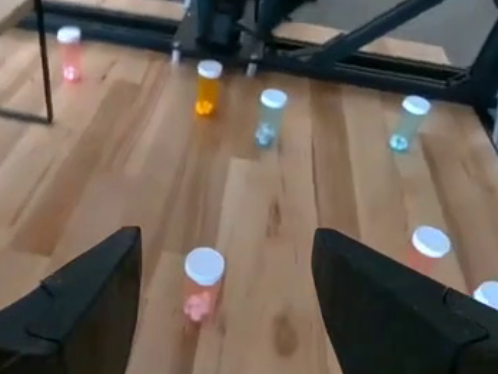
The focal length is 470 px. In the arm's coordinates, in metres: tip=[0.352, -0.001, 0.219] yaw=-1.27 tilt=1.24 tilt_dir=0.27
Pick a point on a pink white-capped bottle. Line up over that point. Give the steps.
Pink white-capped bottle: at (202, 284)
Going straight down, the gripper lands: below the picture
Error right in the picture ≈ 0.012 m
Error up in the picture ≈ 0.122 m
Picture right, in the arm's axes = (cos(yaw), sin(yaw)) = (cos(-1.27), sin(-1.27)) = (0.296, -0.955)
Picture up, in the arm's axes = (-sin(yaw), cos(yaw)) = (0.955, 0.296)
Move = error right × picture right + error up × picture up = 0.012 × (0.296, -0.955) + 0.122 × (0.955, 0.296) = (0.120, 0.025) m
New position = tip + move = (0.352, -0.001) + (0.120, 0.025) = (0.472, 0.024) m
Distance to move = √(0.120² + 0.025²) = 0.123 m
Lined up already (within 0.02 m)? 0.123 ≥ 0.02, so no
